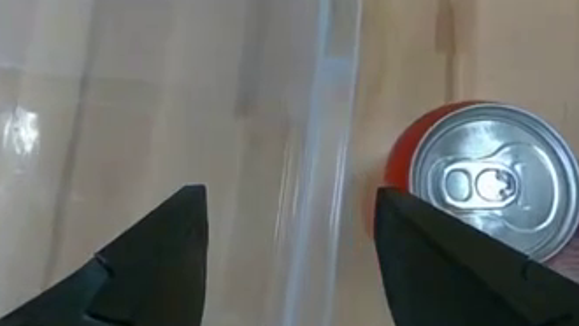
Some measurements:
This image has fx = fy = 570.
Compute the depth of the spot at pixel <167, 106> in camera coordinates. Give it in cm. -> 32.5cm from the camera.
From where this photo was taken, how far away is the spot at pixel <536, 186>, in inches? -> Somewhere near 7.4in.
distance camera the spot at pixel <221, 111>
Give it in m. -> Roughly 0.323m from the viewpoint.
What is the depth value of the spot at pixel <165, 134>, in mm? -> Close to 323mm.
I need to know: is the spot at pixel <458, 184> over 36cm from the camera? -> no
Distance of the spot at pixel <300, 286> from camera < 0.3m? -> yes
